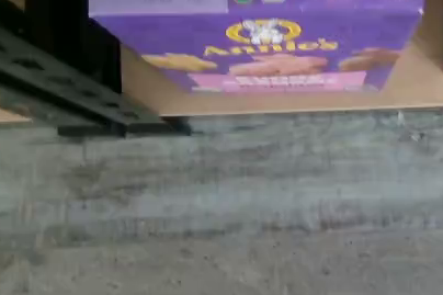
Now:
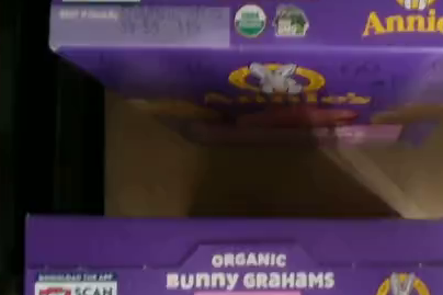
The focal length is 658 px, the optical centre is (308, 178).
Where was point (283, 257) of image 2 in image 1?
out of view
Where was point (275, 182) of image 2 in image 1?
out of view
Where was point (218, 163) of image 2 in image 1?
out of view
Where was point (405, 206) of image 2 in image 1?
hidden
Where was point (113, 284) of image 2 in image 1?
out of view
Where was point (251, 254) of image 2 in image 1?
out of view
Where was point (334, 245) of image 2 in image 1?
out of view
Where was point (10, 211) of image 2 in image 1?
out of view
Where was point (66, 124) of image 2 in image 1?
out of view
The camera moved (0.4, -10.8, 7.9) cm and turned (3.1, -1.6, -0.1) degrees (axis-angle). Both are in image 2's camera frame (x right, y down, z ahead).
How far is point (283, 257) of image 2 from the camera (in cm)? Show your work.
Match in image 1: out of view, so can't triangulate
Estimated depth ≈ 19.3 cm
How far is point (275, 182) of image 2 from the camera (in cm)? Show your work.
Match in image 1: out of view, so can't triangulate
Estimated depth ≈ 40.0 cm
